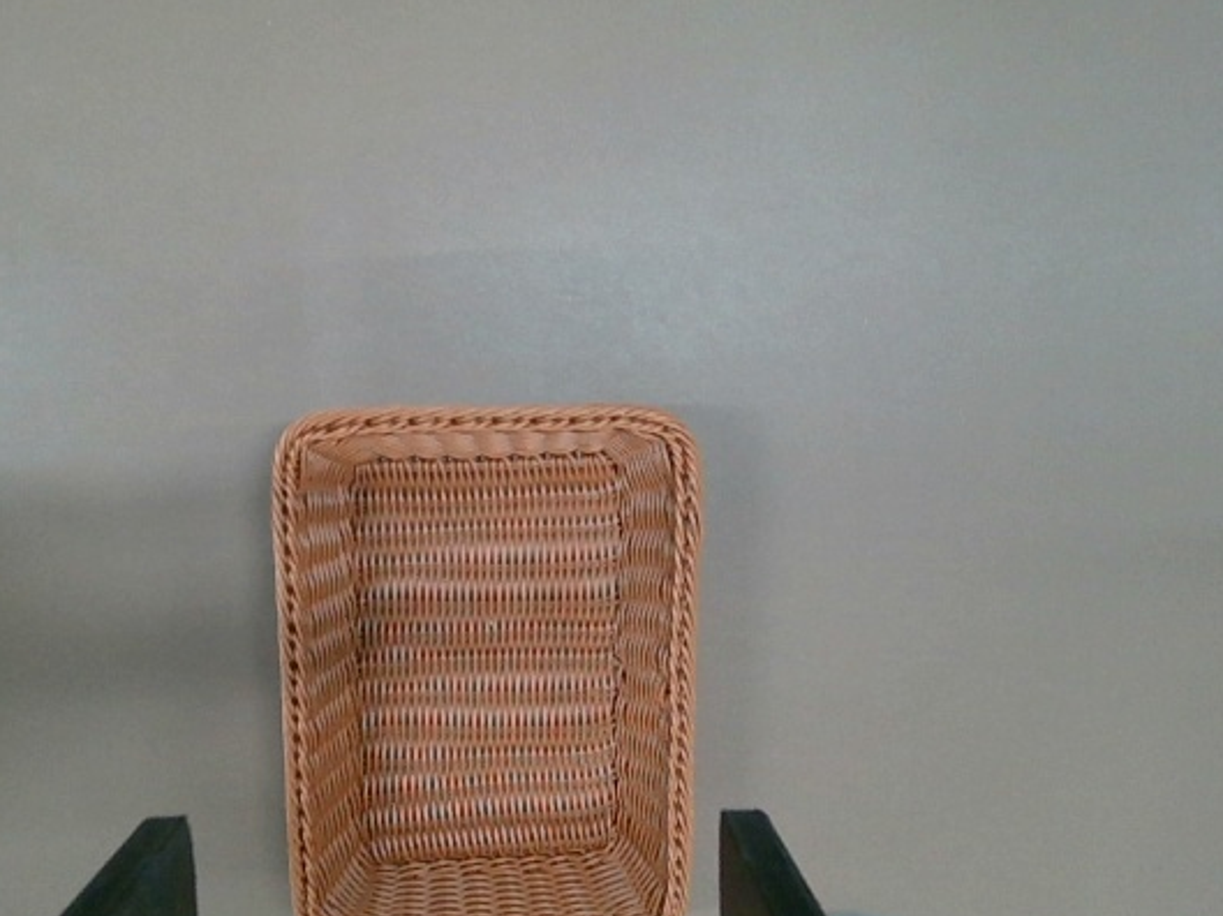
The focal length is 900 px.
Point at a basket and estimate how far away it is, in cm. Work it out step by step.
Location: (488, 567)
Endpoints: (285, 683), (692, 683)
Size in pixels = 692 - 285 = 407 px
True size ≈ 23.8 cm
Distance from the camera = focal length · true size / size in pixels = 900 · 23.8 / 407 = 52.6 cm
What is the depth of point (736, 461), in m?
0.562
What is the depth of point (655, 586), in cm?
53.5
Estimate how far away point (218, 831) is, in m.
0.586
